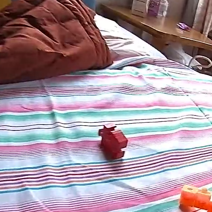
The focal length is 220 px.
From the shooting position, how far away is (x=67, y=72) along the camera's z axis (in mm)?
452

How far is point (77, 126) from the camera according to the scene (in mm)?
330

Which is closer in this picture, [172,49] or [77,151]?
[77,151]

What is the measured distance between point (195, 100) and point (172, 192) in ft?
0.985

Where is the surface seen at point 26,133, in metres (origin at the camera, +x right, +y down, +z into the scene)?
(-0.110, 0.037, 0.293)

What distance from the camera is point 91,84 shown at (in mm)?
441

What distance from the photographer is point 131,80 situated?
19.58 inches

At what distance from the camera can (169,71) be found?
597mm

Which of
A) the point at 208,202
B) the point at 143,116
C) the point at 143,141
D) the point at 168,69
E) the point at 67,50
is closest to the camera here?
the point at 208,202

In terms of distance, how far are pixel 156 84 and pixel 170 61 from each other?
0.191 meters

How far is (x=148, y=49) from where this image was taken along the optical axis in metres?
0.757

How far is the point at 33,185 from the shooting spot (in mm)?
226

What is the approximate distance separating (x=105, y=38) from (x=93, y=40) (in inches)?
6.27

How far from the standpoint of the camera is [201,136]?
402mm

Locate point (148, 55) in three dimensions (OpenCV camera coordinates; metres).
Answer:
(0.128, -0.152, 0.645)

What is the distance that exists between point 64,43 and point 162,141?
0.926ft

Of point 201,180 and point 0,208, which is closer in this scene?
point 0,208

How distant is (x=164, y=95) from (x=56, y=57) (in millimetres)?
237

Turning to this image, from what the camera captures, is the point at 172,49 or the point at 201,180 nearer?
the point at 201,180

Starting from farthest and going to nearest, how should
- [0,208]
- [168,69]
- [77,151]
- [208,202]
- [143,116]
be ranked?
[168,69] → [143,116] → [77,151] → [208,202] → [0,208]

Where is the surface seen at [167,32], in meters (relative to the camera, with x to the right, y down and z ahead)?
(0.291, -0.343, 0.965)

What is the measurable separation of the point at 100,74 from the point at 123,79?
0.165 ft

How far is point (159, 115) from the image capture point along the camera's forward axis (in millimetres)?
415
